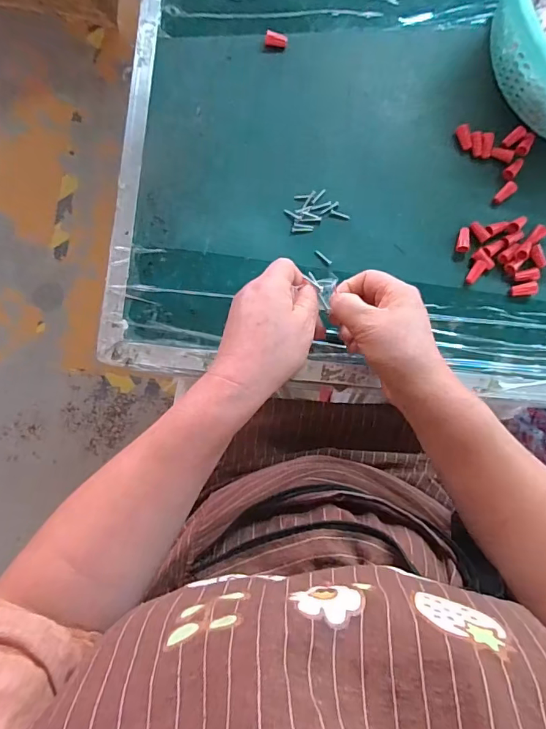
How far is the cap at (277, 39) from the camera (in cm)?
46.9
